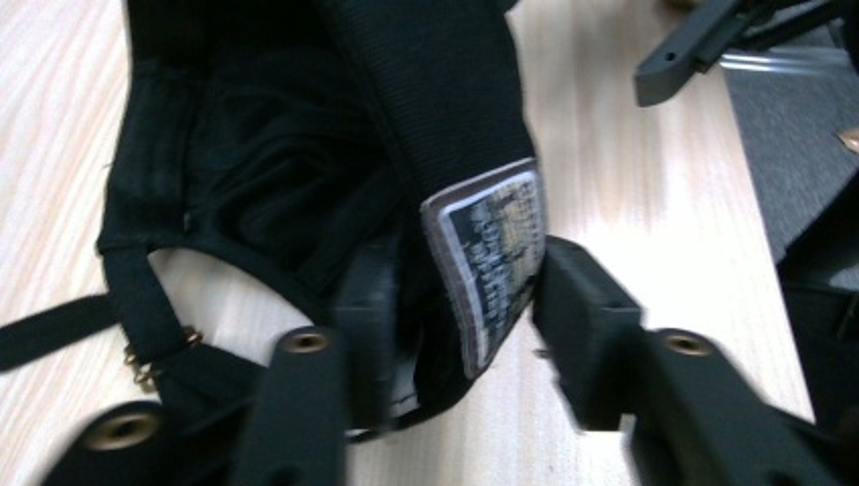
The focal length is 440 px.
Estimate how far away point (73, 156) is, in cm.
21.4
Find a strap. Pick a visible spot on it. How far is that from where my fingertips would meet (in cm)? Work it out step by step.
Where the fingertips would meet: pixel (467, 272), depth ≈ 11.4 cm
Strap: pixel (45, 331), depth ≈ 17.0 cm
Forward = object depth - fingertip depth = 17.0 - 11.4 = 5.6 cm
Right of the fingertips ≈ -15.9 cm
Down from the fingertips ≈ 2.7 cm
Distance = sqrt(forward^2 + right^2 + down^2) = sqrt(5.6^2 + (-15.9)^2 + 2.7^2) = 17.1 cm
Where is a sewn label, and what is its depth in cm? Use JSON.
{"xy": [485, 217], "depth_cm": 7.7}
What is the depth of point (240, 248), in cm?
17.7
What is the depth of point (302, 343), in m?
0.070
